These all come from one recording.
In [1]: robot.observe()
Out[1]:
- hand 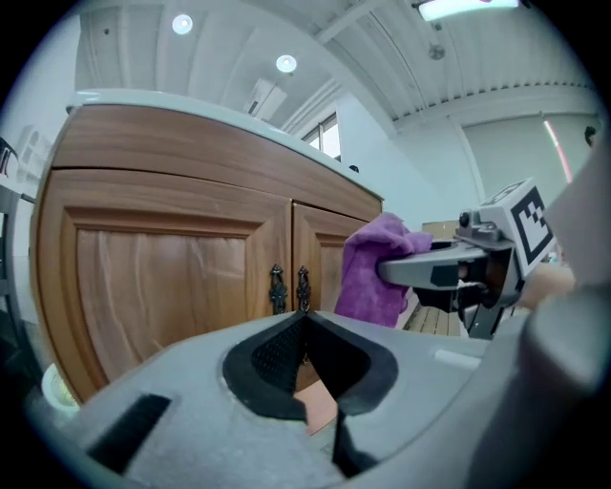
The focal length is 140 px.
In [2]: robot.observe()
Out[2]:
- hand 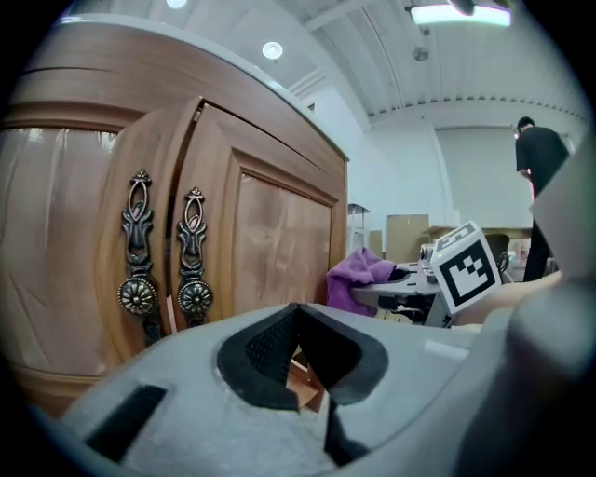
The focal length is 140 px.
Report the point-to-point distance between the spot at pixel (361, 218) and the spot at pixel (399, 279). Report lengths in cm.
201.6 cm.
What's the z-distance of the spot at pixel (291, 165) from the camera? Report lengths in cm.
16.4 cm.
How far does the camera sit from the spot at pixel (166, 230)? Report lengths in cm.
7.4 cm.
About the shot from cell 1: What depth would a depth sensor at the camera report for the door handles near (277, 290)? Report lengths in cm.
15.2 cm.
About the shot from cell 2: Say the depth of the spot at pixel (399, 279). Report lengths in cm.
18.6 cm.
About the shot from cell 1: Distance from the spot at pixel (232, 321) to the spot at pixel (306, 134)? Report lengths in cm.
598.5 cm.
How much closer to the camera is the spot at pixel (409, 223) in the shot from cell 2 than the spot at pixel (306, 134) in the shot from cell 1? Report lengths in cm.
281.9 cm.
